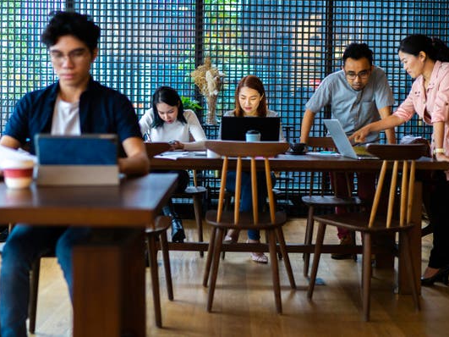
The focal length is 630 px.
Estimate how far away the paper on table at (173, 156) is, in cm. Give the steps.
Edge pixels: (154, 156), (187, 155)
True size ≈ 19.1 cm
Size in pixels = √((187 − 154)² + (156 − 155)²) = 33 px
Distance from the camera = focal length × true size ÷ size in pixels = 630 × 19.1 ÷ 33 = 364.6 cm
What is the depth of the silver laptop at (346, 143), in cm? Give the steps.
Edge pixels: (324, 119), (366, 156)
True size ≈ 31.2 cm
Size in pixels = √((366 − 324)² + (156 − 119)²) = 56 px
Distance from the camera = focal length × true size ÷ size in pixels = 630 × 31.2 ÷ 56 = 351.0 cm
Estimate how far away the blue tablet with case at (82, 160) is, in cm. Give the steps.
Edge pixels: (36, 159), (118, 159)
True size ≈ 23.3 cm
Size in pixels = 118 − 36 = 82 px
Distance from the camera = focal length × true size ÷ size in pixels = 630 × 23.3 ÷ 82 = 179.0 cm
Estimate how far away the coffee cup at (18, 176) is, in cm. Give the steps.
Edge pixels: (2, 172), (33, 172)
True size ≈ 8.8 cm
Size in pixels = 33 − 2 = 31 px
Distance from the camera = focal length × true size ÷ size in pixels = 630 × 8.8 ÷ 31 = 178.8 cm
